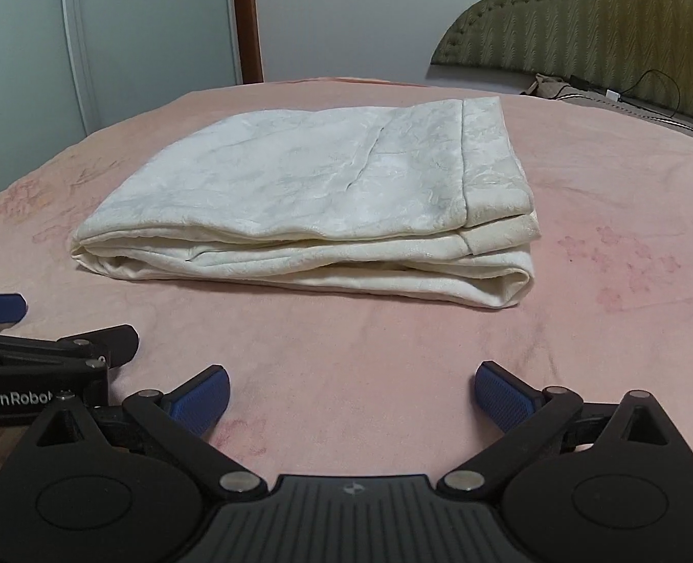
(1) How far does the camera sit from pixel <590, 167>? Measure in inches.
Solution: 12.5in
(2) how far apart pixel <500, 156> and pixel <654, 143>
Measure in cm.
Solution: 43.6cm
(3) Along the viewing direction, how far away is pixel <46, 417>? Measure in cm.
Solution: 6.5cm
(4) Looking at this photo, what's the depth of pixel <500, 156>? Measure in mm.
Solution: 204mm
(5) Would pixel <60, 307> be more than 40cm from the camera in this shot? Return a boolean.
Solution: False
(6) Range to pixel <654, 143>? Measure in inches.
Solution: 15.7in
